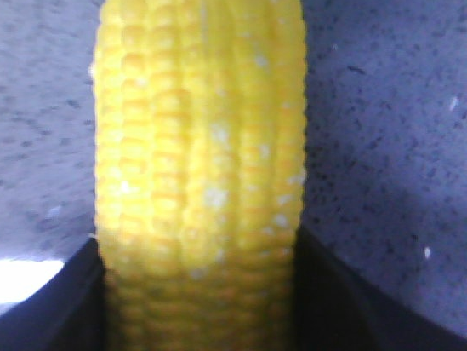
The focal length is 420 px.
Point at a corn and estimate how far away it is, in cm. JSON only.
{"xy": [199, 66], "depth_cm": 8.0}
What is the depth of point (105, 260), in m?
0.088
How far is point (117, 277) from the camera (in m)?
0.086
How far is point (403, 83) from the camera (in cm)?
14.3
